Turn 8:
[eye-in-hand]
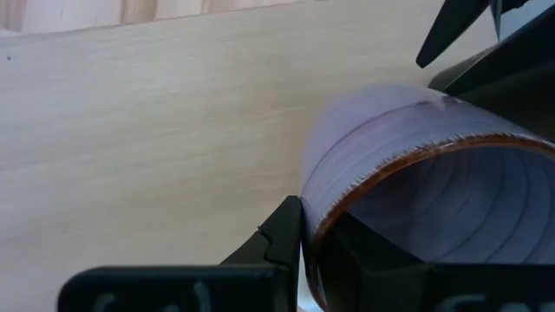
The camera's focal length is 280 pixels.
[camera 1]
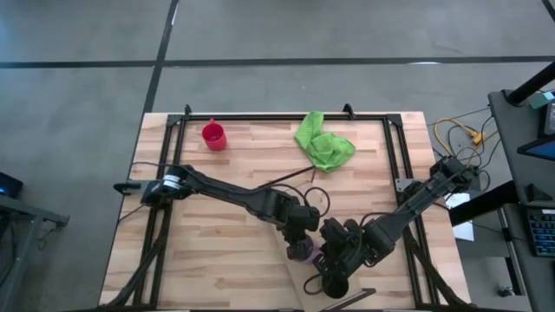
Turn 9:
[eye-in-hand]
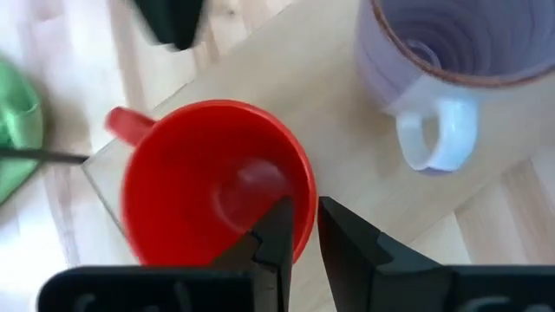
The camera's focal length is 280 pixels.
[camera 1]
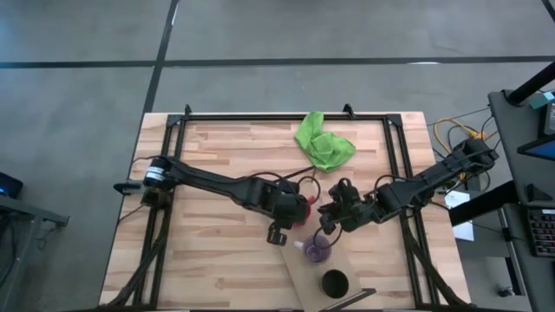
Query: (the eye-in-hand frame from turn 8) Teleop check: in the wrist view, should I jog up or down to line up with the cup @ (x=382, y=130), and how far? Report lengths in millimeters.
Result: That's 33 millimeters up, gripper frame.
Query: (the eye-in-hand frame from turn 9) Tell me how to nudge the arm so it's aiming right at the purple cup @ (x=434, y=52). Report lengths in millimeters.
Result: Adjust 99 millimeters to the right and 59 millimeters up.
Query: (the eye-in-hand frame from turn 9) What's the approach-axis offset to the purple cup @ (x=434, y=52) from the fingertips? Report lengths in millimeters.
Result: The purple cup @ (x=434, y=52) is 115 millimeters ahead.
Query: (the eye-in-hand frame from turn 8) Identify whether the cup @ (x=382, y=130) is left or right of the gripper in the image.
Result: right
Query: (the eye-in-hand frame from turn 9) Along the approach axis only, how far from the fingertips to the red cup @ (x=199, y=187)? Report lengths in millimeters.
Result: The red cup @ (x=199, y=187): 55 millimeters.
